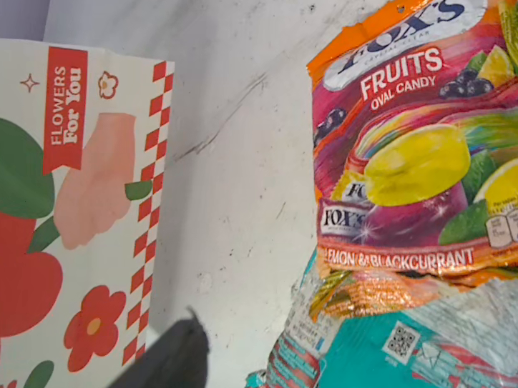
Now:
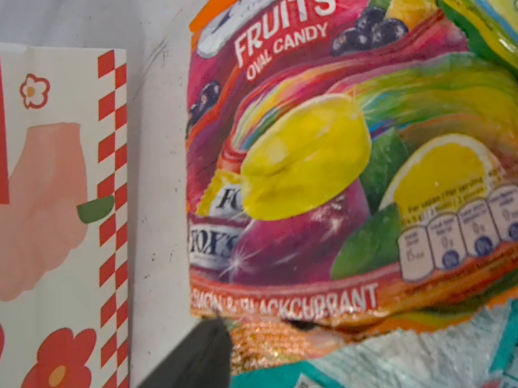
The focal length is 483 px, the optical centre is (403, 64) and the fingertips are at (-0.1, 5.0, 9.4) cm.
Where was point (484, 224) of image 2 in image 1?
out of view
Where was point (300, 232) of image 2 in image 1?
[414, 214]
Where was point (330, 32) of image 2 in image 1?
[437, 83]
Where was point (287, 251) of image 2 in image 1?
[405, 226]
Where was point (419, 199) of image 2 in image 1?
[501, 198]
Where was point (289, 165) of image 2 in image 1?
[407, 169]
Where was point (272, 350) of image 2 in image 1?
[381, 301]
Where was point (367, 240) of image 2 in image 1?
[464, 221]
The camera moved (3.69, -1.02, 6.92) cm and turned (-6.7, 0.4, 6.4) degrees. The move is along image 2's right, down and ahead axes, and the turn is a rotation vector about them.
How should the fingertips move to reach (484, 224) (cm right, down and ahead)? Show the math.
In image 1: out of view, so can't triangulate
Depth ≈ 11.8 cm
Right of the camera ≈ 2.0 cm
Down from the camera ≈ 3.7 cm
From the fingertips = (right, down, depth) − fingertips = (2.0, 3.7, 11.8) − (-0.1, 5.0, 9.4) = (2.1, -1.3, 2.4) cm
Is that point where the fingertips would close? no
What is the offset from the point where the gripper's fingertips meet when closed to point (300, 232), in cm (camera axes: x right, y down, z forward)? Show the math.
In image 1: (414, 214)
Lens distortion: small
With the camera's turn undone = (414, 214) rotated by (6.7, -0.4, -6.4) degrees = (423, 152)
Shift in x = 423 − 300 = 123 px
Pixels from centre = 423 − 403 = 20 px
Depth = (focal length × move right − pixels from centre × move ahead) ÷ shift = (483 × 3.69 − 20 × 6.92) ÷ 123 = (1782.27 − 138.4) ÷ 123 = 1643.87 ÷ 123 = 13.4 cm
Right of the camera ≈ -2.8 cm
Down from the camera ≈ 4.3 cm
From the fingertips = (right, down, depth) − fingertips = (-2.8, 4.3, 13.4) − (-0.1, 5.0, 9.4) = (-2.7, -0.7, 4.0) cm
Is that point where the fingertips would close? no
